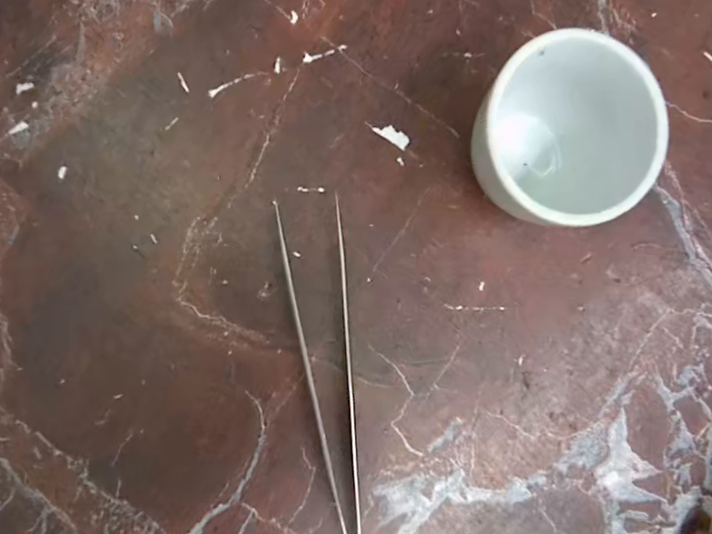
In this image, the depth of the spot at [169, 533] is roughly 7.1 inches.
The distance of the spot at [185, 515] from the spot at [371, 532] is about 2.1 inches.
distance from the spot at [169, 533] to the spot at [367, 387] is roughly 2.7 inches
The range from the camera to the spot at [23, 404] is 6.9 inches.
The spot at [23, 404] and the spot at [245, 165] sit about 3.5 inches from each other.
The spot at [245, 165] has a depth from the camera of 7.3 inches.
